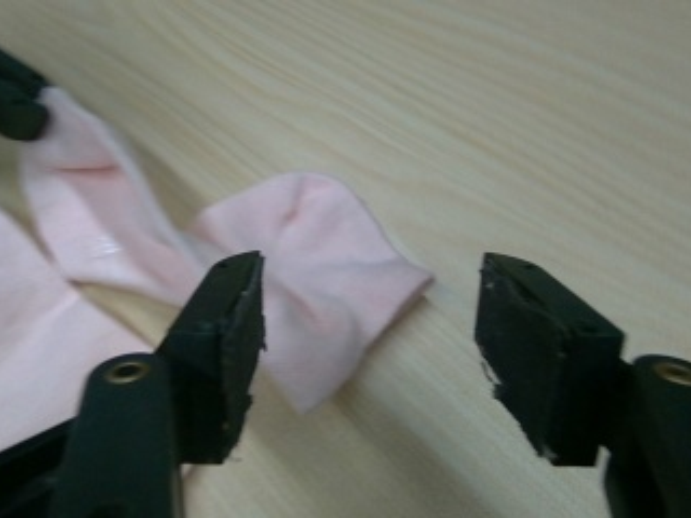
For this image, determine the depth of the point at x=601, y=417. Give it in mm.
72 mm
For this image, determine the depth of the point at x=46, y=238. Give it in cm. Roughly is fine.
17 cm
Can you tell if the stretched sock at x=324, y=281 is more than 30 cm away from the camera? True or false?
False
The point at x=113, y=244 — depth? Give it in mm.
170 mm
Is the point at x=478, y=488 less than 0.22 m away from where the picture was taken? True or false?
True
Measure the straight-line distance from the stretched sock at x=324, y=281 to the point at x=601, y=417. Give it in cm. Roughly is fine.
10 cm
